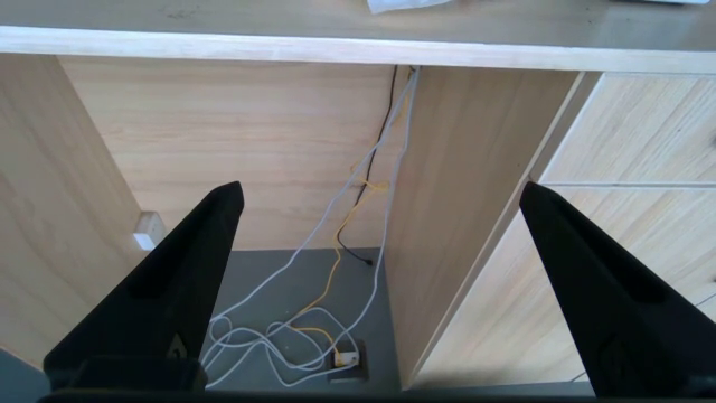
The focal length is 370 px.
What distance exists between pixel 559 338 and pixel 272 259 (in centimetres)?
82.1

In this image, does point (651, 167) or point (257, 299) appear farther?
point (257, 299)

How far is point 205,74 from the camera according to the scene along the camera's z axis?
2.546ft

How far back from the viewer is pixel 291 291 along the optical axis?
3.715 ft

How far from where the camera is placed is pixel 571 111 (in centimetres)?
32.5

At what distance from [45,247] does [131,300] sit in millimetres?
818

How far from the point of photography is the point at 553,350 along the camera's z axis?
2.475 feet

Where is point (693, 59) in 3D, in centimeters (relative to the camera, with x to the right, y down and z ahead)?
(24.5, -11.1, 28.0)

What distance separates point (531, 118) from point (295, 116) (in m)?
0.584

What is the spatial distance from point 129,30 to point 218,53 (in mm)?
55

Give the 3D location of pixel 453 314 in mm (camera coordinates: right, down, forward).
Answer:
(152, 169, 614)

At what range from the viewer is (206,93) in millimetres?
806

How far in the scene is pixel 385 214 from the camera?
111.6cm

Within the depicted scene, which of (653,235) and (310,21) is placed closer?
(310,21)

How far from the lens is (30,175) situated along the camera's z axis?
670 millimetres

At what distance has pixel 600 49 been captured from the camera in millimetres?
268

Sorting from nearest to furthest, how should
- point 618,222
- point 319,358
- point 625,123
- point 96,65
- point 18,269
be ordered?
point 625,123
point 618,222
point 18,269
point 96,65
point 319,358

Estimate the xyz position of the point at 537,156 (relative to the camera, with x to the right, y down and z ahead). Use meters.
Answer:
(0.178, -0.054, 0.379)

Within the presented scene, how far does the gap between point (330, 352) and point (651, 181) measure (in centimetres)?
86.1

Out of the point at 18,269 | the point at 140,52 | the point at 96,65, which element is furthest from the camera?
the point at 96,65

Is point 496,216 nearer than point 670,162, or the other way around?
point 670,162

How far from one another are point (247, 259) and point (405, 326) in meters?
0.553

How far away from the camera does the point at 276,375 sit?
1001mm
